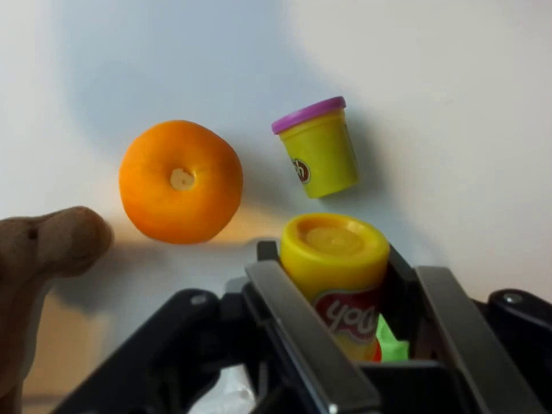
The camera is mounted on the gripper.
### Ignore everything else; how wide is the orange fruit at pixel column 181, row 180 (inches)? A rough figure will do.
~3 inches

